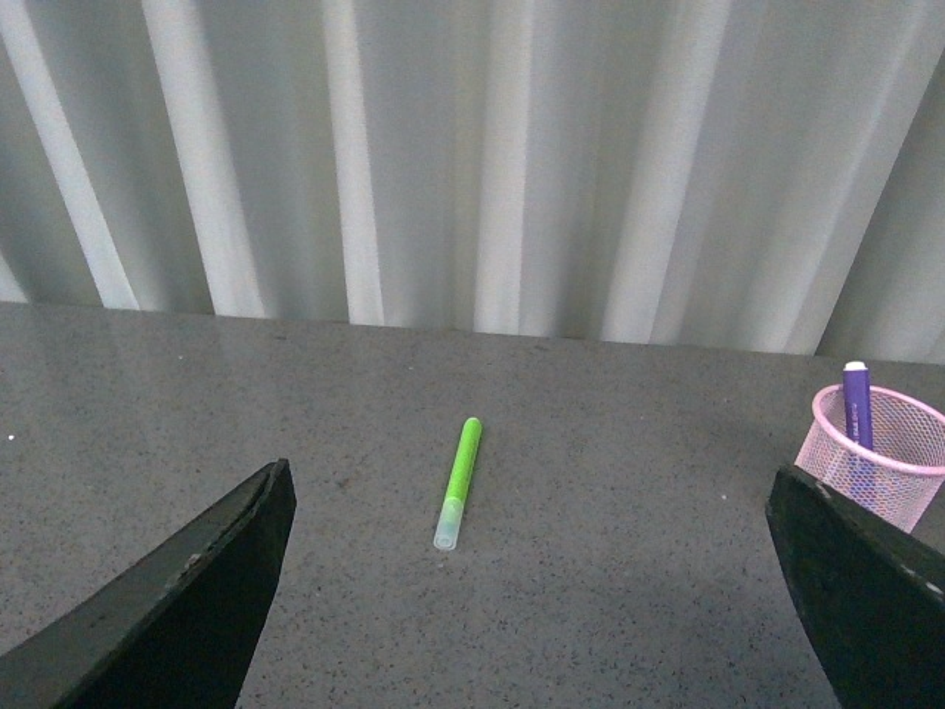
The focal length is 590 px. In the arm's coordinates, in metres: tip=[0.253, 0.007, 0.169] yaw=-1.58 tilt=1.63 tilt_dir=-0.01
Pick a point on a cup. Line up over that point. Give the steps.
Cup: at (885, 460)
Spot straight below the gripper: below the picture
Error right in the picture: about 0.251 m
Error up in the picture: about 0.214 m
Picture right, in the arm's axes = (cos(yaw), sin(yaw)) = (cos(-1.58), sin(-1.58)) = (-0.009, -1.000)
Picture up, in the arm's axes = (-sin(yaw), cos(yaw)) = (1.000, -0.009)
Move = error right * picture right + error up * picture up = 0.251 * (-0.009, -1.000) + 0.214 * (1.000, -0.009) = (0.212, -0.253) m
Target = tip + move = (0.253, 0.007) + (0.212, -0.253) = (0.465, -0.246) m
Distance to move = sqrt(0.212^2 + (-0.253)^2) = 0.330 m
Already lined up (within 0.02 m)? 0.330 >= 0.02, so no
